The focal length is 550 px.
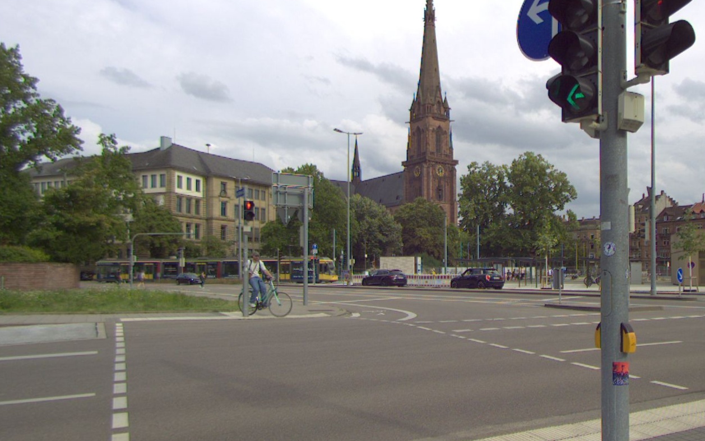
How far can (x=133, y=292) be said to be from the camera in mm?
21979

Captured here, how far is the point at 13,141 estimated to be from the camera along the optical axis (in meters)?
60.7

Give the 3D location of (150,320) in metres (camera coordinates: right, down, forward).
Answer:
(-4.40, 2.14, 12.80)

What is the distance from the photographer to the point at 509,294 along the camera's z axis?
24.5m

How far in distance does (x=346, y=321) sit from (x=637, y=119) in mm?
9607

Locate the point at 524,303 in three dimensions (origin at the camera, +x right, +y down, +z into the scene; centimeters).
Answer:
(608, 281, 1875)

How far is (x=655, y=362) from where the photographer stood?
7209 millimetres

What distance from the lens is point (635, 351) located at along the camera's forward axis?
8134 millimetres

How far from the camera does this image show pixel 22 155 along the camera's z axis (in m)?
57.0

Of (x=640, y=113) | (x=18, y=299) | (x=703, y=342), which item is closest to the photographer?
(x=640, y=113)

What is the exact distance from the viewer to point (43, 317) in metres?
13.0

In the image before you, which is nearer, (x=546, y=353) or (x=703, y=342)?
(x=546, y=353)

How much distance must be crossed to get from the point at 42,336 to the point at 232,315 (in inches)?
194

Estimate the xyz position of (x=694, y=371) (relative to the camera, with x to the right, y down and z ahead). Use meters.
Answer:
(4.46, 1.88, 6.59)

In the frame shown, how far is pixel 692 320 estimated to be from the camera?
39.6 ft

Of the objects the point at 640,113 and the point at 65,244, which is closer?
the point at 640,113

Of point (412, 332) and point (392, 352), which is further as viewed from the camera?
point (412, 332)

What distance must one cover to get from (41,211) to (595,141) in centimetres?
5872

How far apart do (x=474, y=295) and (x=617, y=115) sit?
2136 centimetres

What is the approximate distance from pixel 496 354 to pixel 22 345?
23.9 ft

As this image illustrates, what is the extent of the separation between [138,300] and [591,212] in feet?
57.3

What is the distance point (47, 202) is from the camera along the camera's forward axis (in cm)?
5470

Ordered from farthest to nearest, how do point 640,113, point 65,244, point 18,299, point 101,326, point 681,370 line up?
point 65,244, point 18,299, point 101,326, point 681,370, point 640,113
